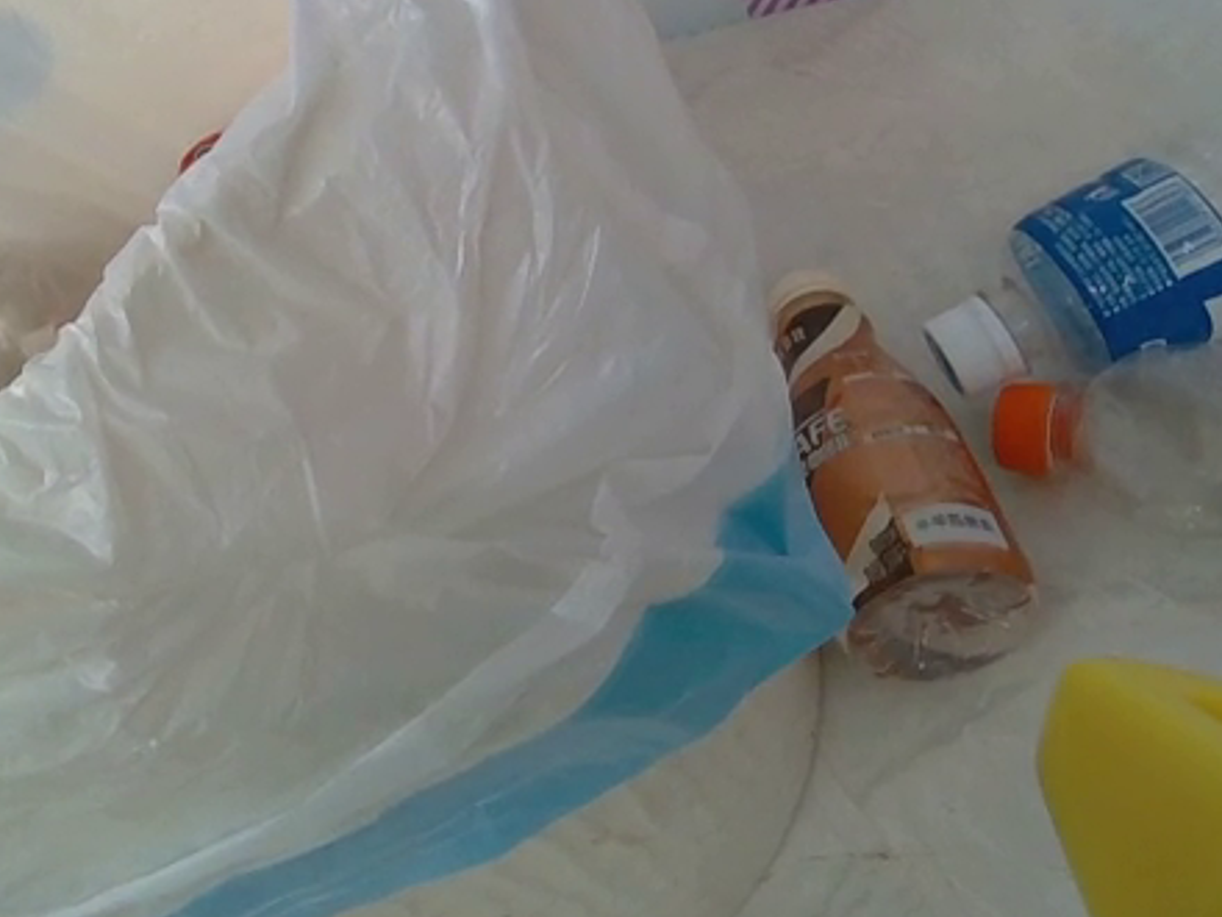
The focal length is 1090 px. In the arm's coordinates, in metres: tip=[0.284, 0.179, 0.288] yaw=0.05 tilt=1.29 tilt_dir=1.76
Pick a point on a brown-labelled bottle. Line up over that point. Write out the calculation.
Brown-labelled bottle: at (901, 504)
Where the gripper would land: below the image
Offset right in the image ≈ 0.029 m
Offset up in the image ≈ 0.147 m
Image right, in the arm's axes = (cos(yaw), sin(yaw)) = (cos(0.05), sin(0.05)) = (0.999, 0.050)
Image up, in the arm's axes = (-sin(yaw), cos(yaw)) = (-0.050, 0.999)
Move = offset right × image right + offset up × image up = 0.029 × (0.999, 0.050) + 0.147 × (-0.050, 0.999) = (0.022, 0.148) m
New position = tip + move = (0.284, 0.179) + (0.022, 0.148) = (0.306, 0.327) m
Length of the move = √(0.022² + 0.148²) = 0.150 m
Lined up before the move (within 0.02 m)? 0.150 ≥ 0.02, so no
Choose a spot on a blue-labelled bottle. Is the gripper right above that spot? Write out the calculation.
Blue-labelled bottle: at (1128, 259)
Where the gripper would land: below the image
Offset right in the image ≈ 0.118 m
Offset up in the image ≈ 0.210 m
Image right, in the arm's axes = (cos(yaw), sin(yaw)) = (cos(0.05), sin(0.05)) = (0.999, 0.050)
Image up, in the arm's axes = (-sin(yaw), cos(yaw)) = (-0.050, 0.999)
Move = offset right × image right + offset up × image up = 0.118 × (0.999, 0.050) + 0.210 × (-0.050, 0.999) = (0.107, 0.216) m
New position = tip + move = (0.284, 0.179) + (0.107, 0.216) = (0.391, 0.395) m
Length of the move = √(0.107² + 0.216²) = 0.241 m
Lined up (within 0.02 m)? 0.241 ≥ 0.02, so no
